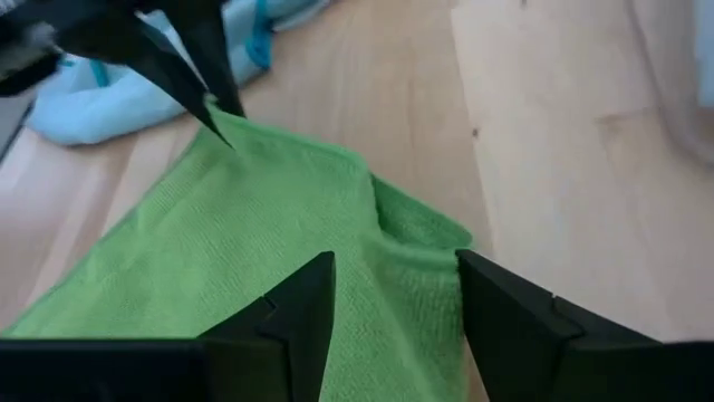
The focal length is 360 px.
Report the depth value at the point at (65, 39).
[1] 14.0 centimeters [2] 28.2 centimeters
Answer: [1]
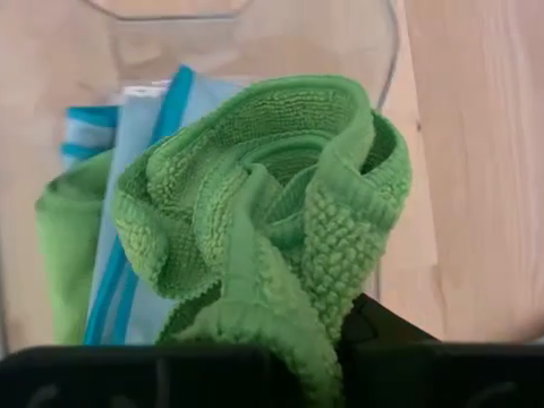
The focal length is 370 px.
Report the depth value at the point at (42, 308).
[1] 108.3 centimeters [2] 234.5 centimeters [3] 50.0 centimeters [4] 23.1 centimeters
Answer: [4]
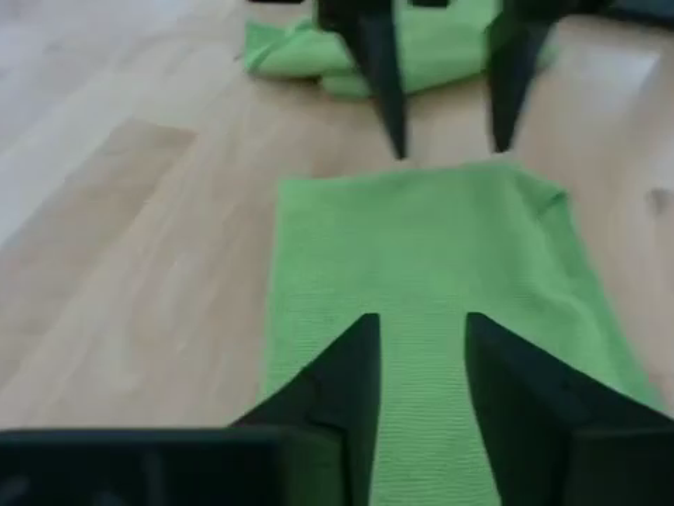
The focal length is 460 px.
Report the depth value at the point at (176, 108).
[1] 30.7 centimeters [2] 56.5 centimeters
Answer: [1]
